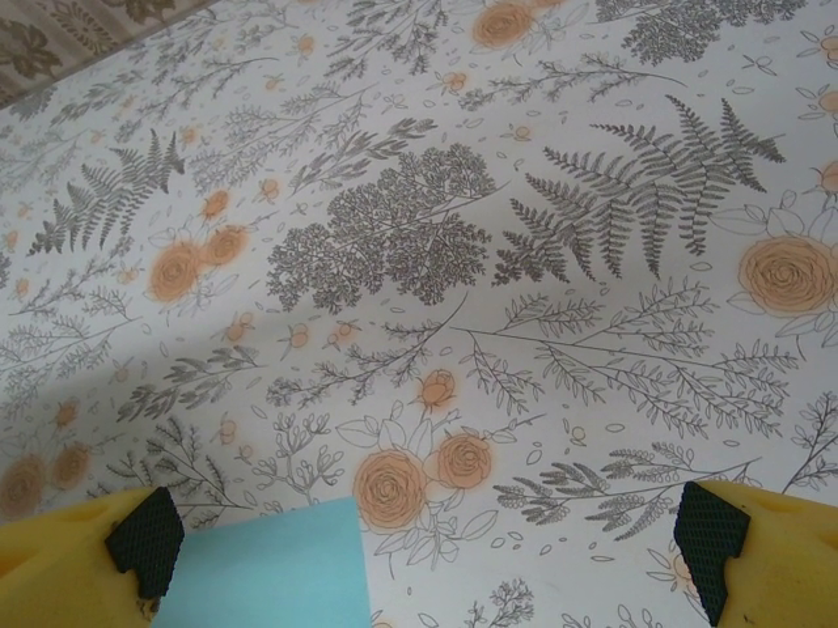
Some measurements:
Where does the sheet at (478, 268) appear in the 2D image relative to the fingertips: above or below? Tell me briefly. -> The sheet at (478, 268) appears above the fingertips in the 2D image.
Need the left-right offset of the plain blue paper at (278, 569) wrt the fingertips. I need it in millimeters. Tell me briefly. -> From here, 75 millimeters to the left.
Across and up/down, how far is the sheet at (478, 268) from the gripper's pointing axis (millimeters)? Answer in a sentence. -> Go 31 millimeters to the right and 27 millimeters down.
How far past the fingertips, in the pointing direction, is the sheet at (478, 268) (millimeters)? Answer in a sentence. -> I'd say 200 millimeters.
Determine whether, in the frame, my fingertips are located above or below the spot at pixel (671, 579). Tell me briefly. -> In the frame, the fingertips are above the spot at pixel (671, 579).
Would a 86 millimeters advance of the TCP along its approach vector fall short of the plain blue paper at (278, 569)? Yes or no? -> yes
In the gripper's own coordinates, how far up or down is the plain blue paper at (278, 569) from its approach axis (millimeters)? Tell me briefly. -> About 159 millimeters down.
